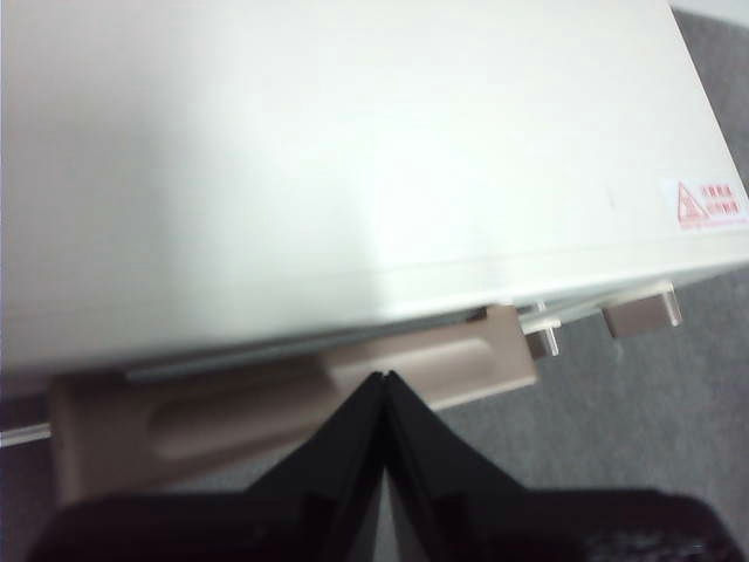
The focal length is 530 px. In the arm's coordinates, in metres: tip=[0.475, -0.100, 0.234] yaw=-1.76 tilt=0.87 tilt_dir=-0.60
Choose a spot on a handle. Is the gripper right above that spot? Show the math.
Handle: at (306, 392)
Spot straight below the gripper: (224, 473)
Error right in the image: about -0.014 m (measured parallel to the ground, though from here the point appears right of the landing spot)
Error up in the image: about 0.008 m
Image right, in the arm's axes = (cos(yaw), sin(yaw)) = (cos(-1.76), sin(-1.76)) = (-0.188, -0.982)
Image up, in the arm's axes = (-sin(yaw), cos(yaw)) = (0.982, -0.188)
Move = error right * image right + error up * image up = -0.014 * (-0.188, -0.982) + 0.008 * (0.982, -0.188) = (0.010, 0.012) m
Target = tip + move = (0.475, -0.100) + (0.010, 0.012) = (0.485, -0.088) m
Length of the move = sqrt(0.010^2 + 0.012^2) = 0.016 m
Lined up (within 0.02 m)? 0.016 < 0.02, so yes
